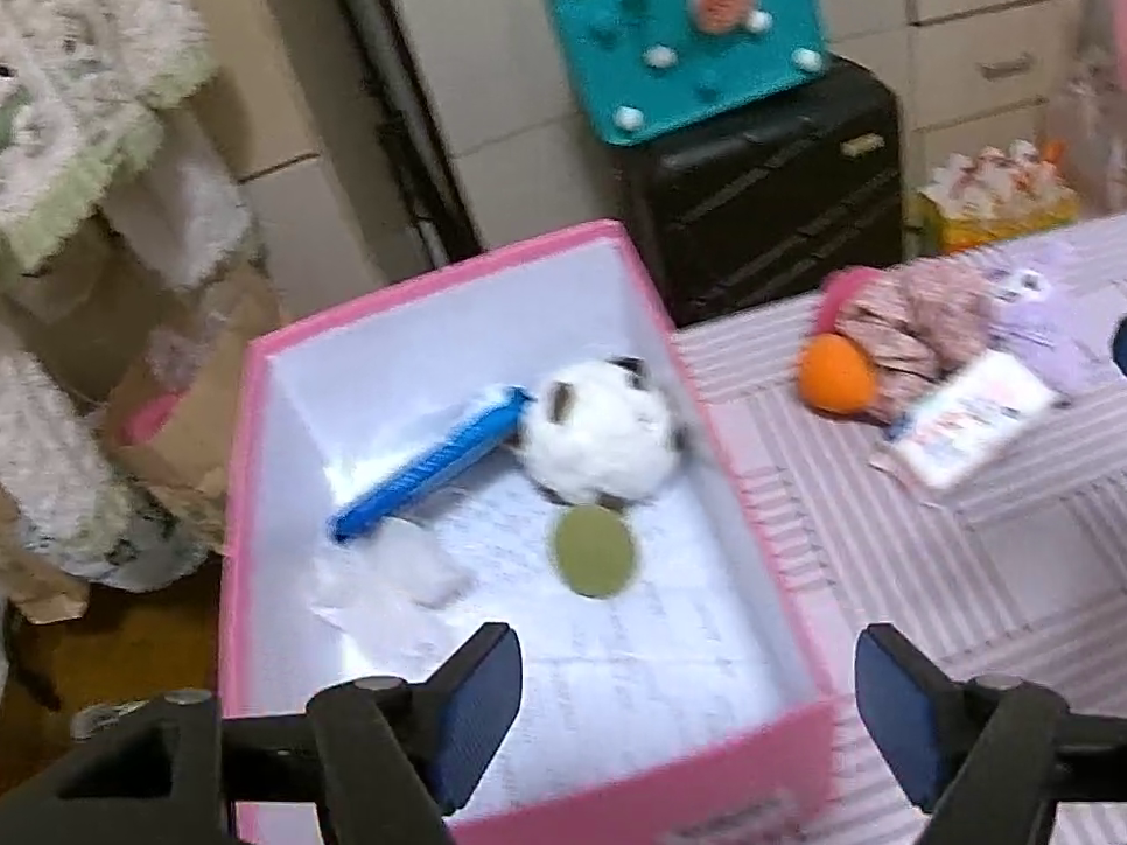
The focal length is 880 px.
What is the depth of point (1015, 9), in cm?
118.1
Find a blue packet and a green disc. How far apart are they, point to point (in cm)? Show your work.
Blue packet: pixel (429, 465), depth ≈ 40.7 cm
Green disc: pixel (594, 550), depth ≈ 39.9 cm
Offset in the image plane ≈ 8.9 cm
Depth offset = 40.7 - 39.9 = 0.8 cm
Distance = √(offset in the image plane² + depth offset²) = √(8.9² + 0.8²) = 8.9 cm
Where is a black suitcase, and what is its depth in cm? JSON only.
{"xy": [764, 183], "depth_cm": 99.9}
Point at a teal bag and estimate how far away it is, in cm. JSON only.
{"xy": [688, 22], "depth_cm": 88.6}
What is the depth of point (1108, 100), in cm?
120.5
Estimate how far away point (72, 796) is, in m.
0.067
